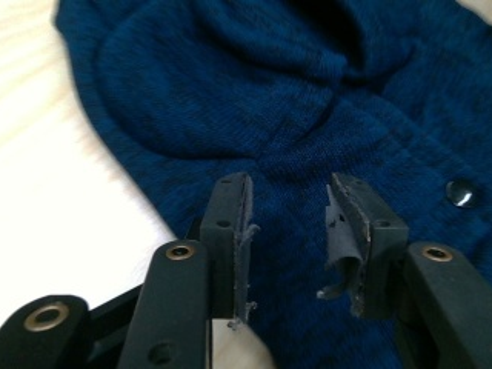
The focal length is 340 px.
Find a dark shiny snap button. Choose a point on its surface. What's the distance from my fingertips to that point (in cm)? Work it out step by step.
Where the fingertips would meet: at (289, 206), depth ≈ 11.4 cm
Dark shiny snap button: at (463, 191), depth ≈ 13.0 cm
Forward = object depth − fingertip depth = 13.0 − 11.4 = 1.6 cm
Right of the fingertips ≈ 6.9 cm
Down from the fingertips ≈ -0.5 cm
Straight-line distance = √(forward² + right² + down²) = √(1.6² + 6.9² + (-0.5)²) = 7.1 cm
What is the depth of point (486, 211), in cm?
12.7
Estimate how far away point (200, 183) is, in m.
0.12
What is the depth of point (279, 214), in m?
0.12
